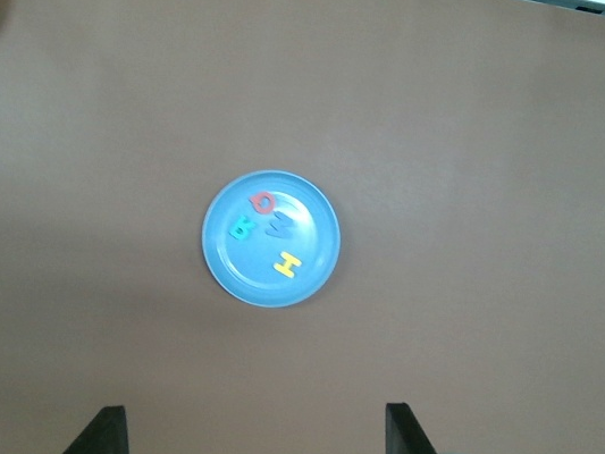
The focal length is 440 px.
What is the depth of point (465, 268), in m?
0.659
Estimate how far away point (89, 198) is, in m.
0.652
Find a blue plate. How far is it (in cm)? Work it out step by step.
Position in the image: (244, 278)
Edge pixels: (201, 238), (339, 238)
Size in the image = 339 − 201 = 138 px
Actual size ≈ 20.0 cm
Depth = focal length × actual size / size in the image = 440 × 20.0 / 138 = 63.8 cm
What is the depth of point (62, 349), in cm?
67.2
